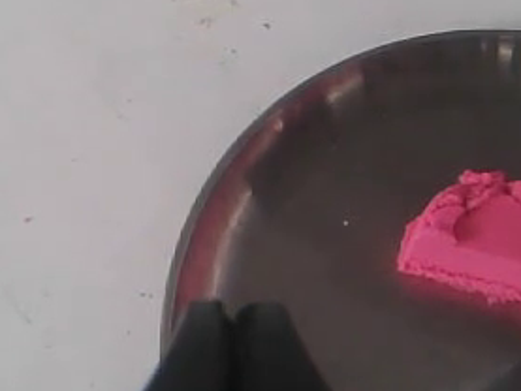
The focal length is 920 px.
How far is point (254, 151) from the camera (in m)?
0.37
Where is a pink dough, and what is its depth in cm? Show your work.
Location: (512, 241)
Opposite edges: (492, 301), (520, 181)
Apparent size = sqrt((520 - 492)^2 + (301 - 181)^2) = 123 px
True size: about 4.8 cm
Distance from the camera = focal length * true size / apparent size = 920 * 4.8 / 123 = 35.9 cm
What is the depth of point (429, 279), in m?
0.34
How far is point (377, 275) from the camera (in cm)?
34.3
